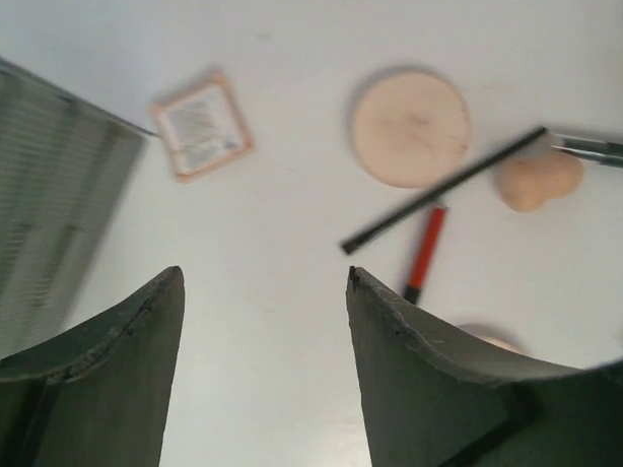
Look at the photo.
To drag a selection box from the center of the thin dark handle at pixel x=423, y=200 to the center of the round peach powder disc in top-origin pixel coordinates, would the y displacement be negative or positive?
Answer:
negative
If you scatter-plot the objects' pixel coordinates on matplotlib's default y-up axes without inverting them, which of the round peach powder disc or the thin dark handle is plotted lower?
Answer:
the round peach powder disc
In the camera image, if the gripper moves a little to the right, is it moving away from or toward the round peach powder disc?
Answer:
toward
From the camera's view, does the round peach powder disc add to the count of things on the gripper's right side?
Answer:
yes
